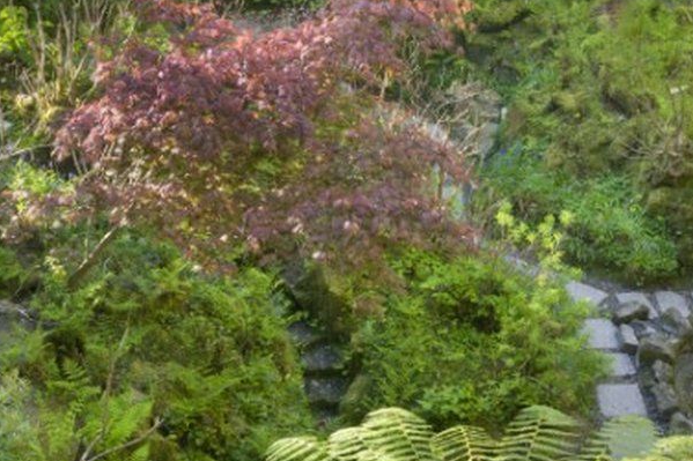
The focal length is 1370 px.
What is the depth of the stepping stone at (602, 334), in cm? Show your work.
Endpoints: (583, 330), (617, 330)
Actual span ≈ 22.3 cm
Span in the image = 617 − 583 = 34 px
Depth = focal length × actual span / span in the image = 1370 × 22.3 / 34 = 898.6 cm
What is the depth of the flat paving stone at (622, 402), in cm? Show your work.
Endpoints: (597, 400), (644, 400)
Actual span ≈ 28.4 cm
Span in the image = 644 − 597 = 47 px
Depth = focal length × actual span / span in the image = 1370 × 28.4 / 47 = 827.8 cm
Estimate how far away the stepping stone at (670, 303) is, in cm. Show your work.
Endpoints: (655, 299), (689, 308)
Actual span ≈ 24.3 cm
Span in the image = √((689 − 655)² + (308 − 299)²) = 35 px
Depth = focal length × actual span / span in the image = 1370 × 24.3 / 35 = 951.2 cm
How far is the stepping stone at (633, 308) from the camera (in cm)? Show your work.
Endpoints: (611, 312), (655, 312)
Actual span ≈ 29.7 cm
Span in the image = 655 − 611 = 44 px
Depth = focal length × actual span / span in the image = 1370 × 29.7 / 44 = 924.8 cm
